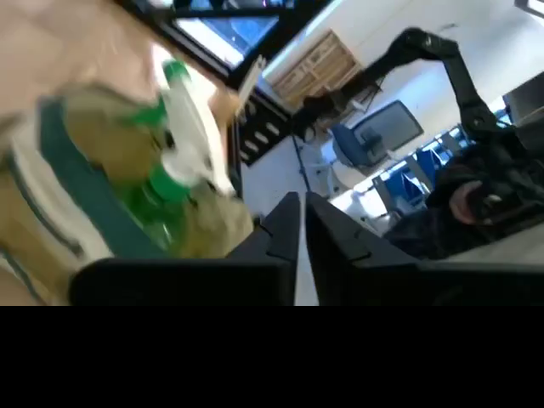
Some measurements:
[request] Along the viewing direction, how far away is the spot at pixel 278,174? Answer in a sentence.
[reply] The distance between the lens and the spot at pixel 278,174 is 241 centimeters.
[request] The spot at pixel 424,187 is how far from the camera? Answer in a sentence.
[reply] The scene depth at the spot at pixel 424,187 is 322 centimeters.
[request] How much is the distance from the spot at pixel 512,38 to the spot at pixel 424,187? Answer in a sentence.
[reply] The straight-line distance between the spot at pixel 512,38 and the spot at pixel 424,187 is 169 centimeters.
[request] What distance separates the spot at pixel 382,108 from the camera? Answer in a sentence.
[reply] The image puts the spot at pixel 382,108 at a depth of 289 centimeters.
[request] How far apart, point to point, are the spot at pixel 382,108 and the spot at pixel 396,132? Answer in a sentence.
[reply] A straight line from the spot at pixel 382,108 to the spot at pixel 396,132 would be 31 centimeters long.
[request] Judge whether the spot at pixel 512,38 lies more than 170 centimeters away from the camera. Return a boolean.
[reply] true
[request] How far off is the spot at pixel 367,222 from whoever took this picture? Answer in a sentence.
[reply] The spot at pixel 367,222 has a depth from the camera of 315 centimeters.
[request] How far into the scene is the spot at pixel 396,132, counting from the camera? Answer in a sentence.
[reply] The z-distance from the camera to the spot at pixel 396,132 is 275 centimeters.
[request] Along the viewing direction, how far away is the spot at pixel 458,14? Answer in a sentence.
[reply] The spot at pixel 458,14 lies at roughly 267 centimeters from the camera.
